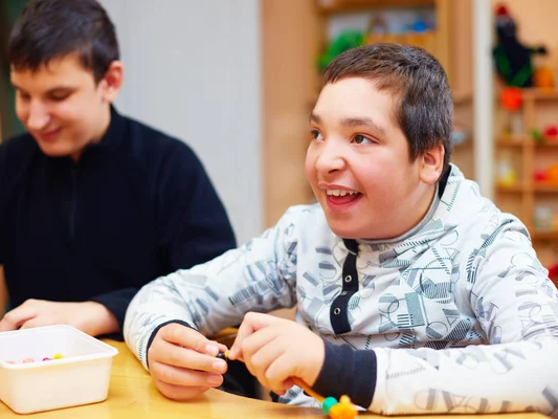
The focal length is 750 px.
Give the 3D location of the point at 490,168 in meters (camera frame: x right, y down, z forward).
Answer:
(1.05, -0.21, 3.75)

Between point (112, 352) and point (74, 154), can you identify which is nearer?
point (112, 352)

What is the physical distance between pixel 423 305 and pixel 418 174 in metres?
0.18

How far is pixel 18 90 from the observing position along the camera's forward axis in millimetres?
1525

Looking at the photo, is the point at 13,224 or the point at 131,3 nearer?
the point at 13,224

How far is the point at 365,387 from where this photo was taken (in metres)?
0.81

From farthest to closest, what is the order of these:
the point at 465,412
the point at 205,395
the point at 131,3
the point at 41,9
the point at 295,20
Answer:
the point at 295,20 > the point at 131,3 > the point at 41,9 > the point at 205,395 > the point at 465,412

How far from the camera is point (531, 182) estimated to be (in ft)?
13.1

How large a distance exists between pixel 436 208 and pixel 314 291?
21 centimetres

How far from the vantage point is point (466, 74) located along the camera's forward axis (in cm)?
406

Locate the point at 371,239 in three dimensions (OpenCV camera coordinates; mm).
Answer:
(130, 42, 1069)

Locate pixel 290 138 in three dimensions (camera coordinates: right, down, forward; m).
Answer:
(0.07, -0.40, 4.28)

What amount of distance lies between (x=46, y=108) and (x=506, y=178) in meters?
3.05

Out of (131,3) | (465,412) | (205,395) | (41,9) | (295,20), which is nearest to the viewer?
(465,412)

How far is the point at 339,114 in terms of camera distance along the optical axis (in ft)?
3.29

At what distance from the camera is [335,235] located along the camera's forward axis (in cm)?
113

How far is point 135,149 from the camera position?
5.36ft

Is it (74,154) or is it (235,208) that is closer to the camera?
(74,154)

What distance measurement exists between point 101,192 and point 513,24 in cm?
296

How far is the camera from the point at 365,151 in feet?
3.27

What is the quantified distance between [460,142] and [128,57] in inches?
71.2

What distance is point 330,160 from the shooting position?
38.9 inches

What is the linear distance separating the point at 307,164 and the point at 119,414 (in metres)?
0.41
